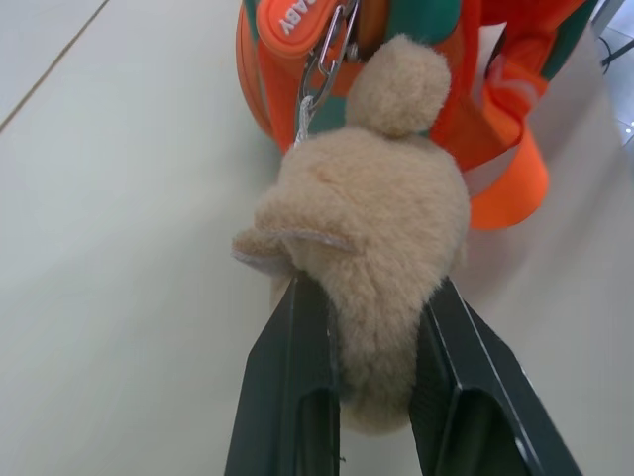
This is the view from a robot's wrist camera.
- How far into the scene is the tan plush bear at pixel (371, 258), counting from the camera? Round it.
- 7 cm
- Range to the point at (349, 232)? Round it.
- 7 cm
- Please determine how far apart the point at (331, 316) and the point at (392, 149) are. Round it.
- 4 cm
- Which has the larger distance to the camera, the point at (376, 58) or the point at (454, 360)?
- The point at (376, 58)
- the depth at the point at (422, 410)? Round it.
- 7 cm
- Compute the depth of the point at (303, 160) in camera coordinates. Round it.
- 8 cm
